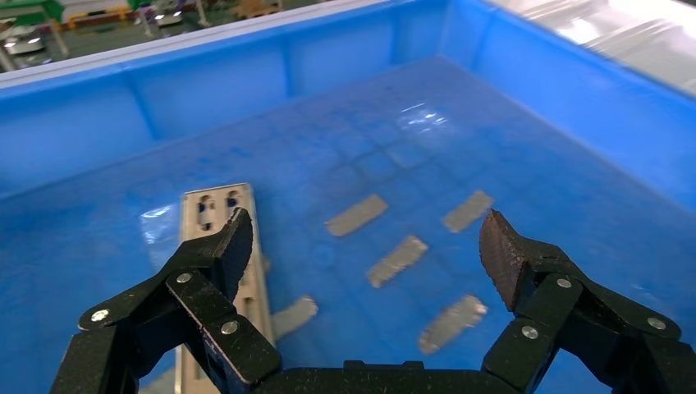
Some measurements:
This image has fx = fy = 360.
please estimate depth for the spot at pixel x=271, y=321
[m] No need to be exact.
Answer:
Approximately 0.21m.
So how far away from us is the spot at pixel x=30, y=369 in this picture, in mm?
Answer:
Depth: 193mm.
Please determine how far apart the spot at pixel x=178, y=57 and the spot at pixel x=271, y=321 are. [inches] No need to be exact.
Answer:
Around 9in, point to point.
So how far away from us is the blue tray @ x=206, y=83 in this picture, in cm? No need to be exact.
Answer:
31cm.
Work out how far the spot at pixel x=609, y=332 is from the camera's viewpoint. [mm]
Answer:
I'd say 96mm.
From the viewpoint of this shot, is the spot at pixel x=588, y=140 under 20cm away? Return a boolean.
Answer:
false
